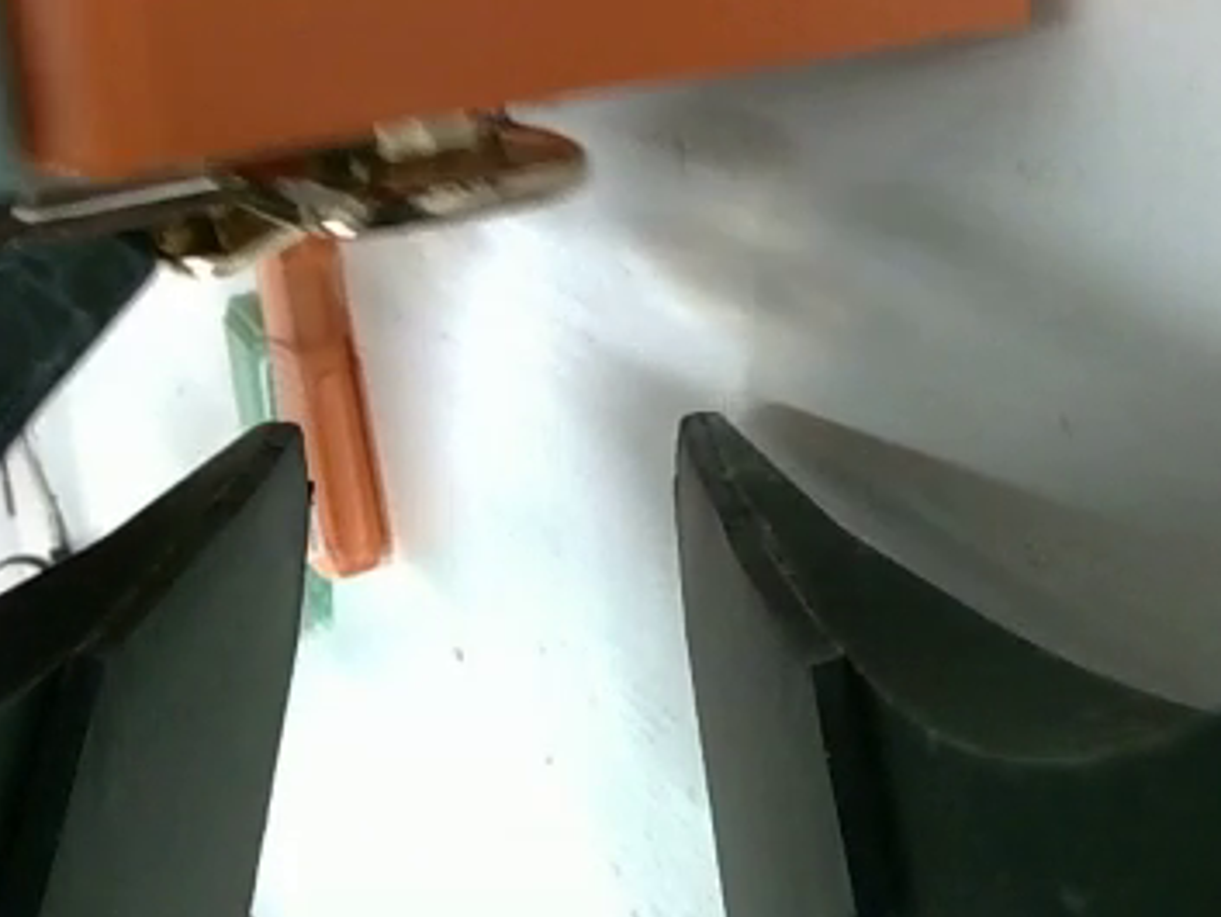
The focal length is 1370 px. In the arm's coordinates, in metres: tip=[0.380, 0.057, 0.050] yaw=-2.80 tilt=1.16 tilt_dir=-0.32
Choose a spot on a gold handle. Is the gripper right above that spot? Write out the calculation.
Gold handle: pixel (364, 178)
Going straight down, the gripper lands at: (709, 396)
Error right in the image ≈ 0.023 m (measured in the arm's xy plane; from this camera angle, the point appears left of the landing spot)
Error up in the image ≈ 0.036 m
Image right, in the arm's axes = (cos(yaw), sin(yaw)) = (cos(-2.80), sin(-2.80)) = (-0.942, -0.335)
Image up, in the arm's axes = (-sin(yaw), cos(yaw)) = (0.335, -0.942)
Move = error right × image right + error up × image up = 0.023 × (-0.942, -0.335) + 0.036 × (0.335, -0.942) = (-0.010, -0.042) m
Target = tip + move = (0.380, 0.057) + (-0.010, -0.042) = (0.370, 0.015) m
Distance to move = √((-0.010)² + (-0.042)²) = 0.043 m
Lined up (within 0.02 m)? 0.043 ≥ 0.02, so no
